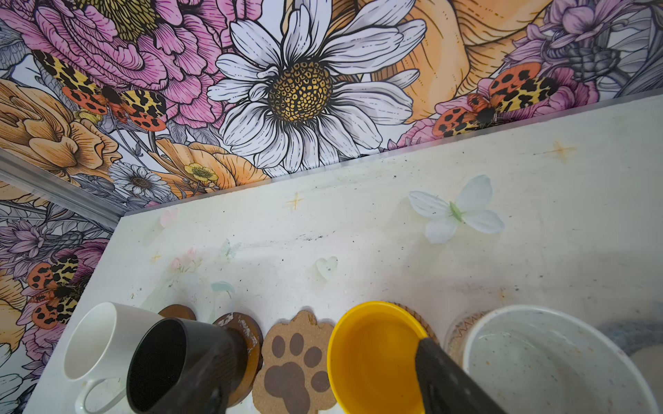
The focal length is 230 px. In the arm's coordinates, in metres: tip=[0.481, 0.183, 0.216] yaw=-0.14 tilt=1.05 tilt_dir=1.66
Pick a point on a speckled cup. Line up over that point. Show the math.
Speckled cup: pixel (556, 357)
Where the gripper would land: (387, 360)
Gap right in the picture: about 0.142 m
Gap up in the picture: about -0.001 m
Picture right, in the arm's axes = (cos(yaw), sin(yaw)) = (cos(-0.14), sin(-0.14)) = (0.990, -0.140)
Picture up, in the arm's axes = (-sin(yaw), cos(yaw)) = (0.140, 0.990)
Move = gap right * picture right + gap up * picture up = 0.142 * (0.990, -0.140) + (-0.001) * (0.140, 0.990) = (0.140, -0.021) m
New position = tip + move = (0.481, 0.183) + (0.140, -0.021) = (0.621, 0.162) m
Distance to move = sqrt(0.140^2 + (-0.021)^2) = 0.142 m
Lined up before the move (within 0.02 m)? 0.142 >= 0.02, so no
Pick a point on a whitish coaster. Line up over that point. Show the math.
Whitish coaster: pixel (458, 330)
Where the gripper would land: (387, 360)
Gap right in the picture: about 0.076 m
Gap up in the picture: about 0.025 m
Picture right, in the arm's axes = (cos(yaw), sin(yaw)) = (cos(-0.14), sin(-0.14)) = (0.990, -0.140)
Picture up, in the arm's axes = (-sin(yaw), cos(yaw)) = (0.140, 0.990)
Move = gap right * picture right + gap up * picture up = 0.076 * (0.990, -0.140) + 0.025 * (0.140, 0.990) = (0.079, 0.014) m
New position = tip + move = (0.481, 0.183) + (0.079, 0.014) = (0.560, 0.197) m
Distance to move = sqrt(0.079^2 + 0.014^2) = 0.080 m
Lined up before the move (within 0.02 m)? 0.080 >= 0.02, so no
